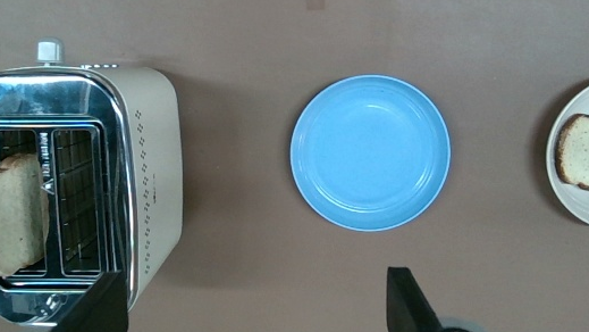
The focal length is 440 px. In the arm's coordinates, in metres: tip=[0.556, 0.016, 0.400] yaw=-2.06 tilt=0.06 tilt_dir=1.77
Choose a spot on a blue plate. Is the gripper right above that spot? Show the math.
Blue plate: pixel (370, 142)
Spot straight below the gripper: (294, 121)
Gap right in the picture ≈ 0.097 m
Gap up in the picture ≈ -0.027 m
Picture right, in the arm's axes = (cos(yaw), sin(yaw)) = (cos(-2.06), sin(-2.06)) = (-0.470, -0.883)
Picture up, in the arm's axes = (-sin(yaw), cos(yaw)) = (0.883, -0.470)
Move = gap right × picture right + gap up × picture up = 0.097 × (-0.470, -0.883) + (-0.027) × (0.883, -0.470) = (-0.069, -0.073) m
New position = tip + move = (0.556, 0.016) + (-0.069, -0.073) = (0.487, -0.057) m
Distance to move = √((-0.069)² + (-0.073)²) = 0.100 m
Lined up (within 0.02 m)? 0.100 ≥ 0.02, so no
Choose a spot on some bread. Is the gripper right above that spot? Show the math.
Bread: pixel (7, 204)
Spot straight below the gripper: (294, 121)
Gap right in the picture ≈ -0.249 m
Gap up in the picture ≈ -0.039 m
Picture right, in the arm's axes = (cos(yaw), sin(yaw)) = (cos(-2.06), sin(-2.06)) = (-0.470, -0.883)
Picture up, in the arm's axes = (-sin(yaw), cos(yaw)) = (0.883, -0.470)
Move = gap right × picture right + gap up × picture up = -0.249 × (-0.470, -0.883) + (-0.039) × (0.883, -0.470) = (0.083, 0.238) m
New position = tip + move = (0.556, 0.016) + (0.083, 0.238) = (0.639, 0.254) m
Distance to move = √(0.083² + 0.238²) = 0.252 m
Lined up (within 0.02 m)? 0.252 ≥ 0.02, so no
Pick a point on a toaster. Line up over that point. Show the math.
Toaster: pixel (100, 125)
Spot straight below the gripper: (294, 121)
Gap right in the picture ≈ -0.168 m
Gap up in the picture ≈ 0.026 m
Picture right, in the arm's axes = (cos(yaw), sin(yaw)) = (cos(-2.06), sin(-2.06)) = (-0.470, -0.883)
Picture up, in the arm's axes = (-sin(yaw), cos(yaw)) = (0.883, -0.470)
Move = gap right × picture right + gap up × picture up = -0.168 × (-0.470, -0.883) + 0.026 × (0.883, -0.470) = (0.102, 0.136) m
New position = tip + move = (0.556, 0.016) + (0.102, 0.136) = (0.658, 0.152) m
Distance to move = √(0.102² + 0.136²) = 0.170 m
Lined up before the move (within 0.02 m)? 0.170 ≥ 0.02, so no
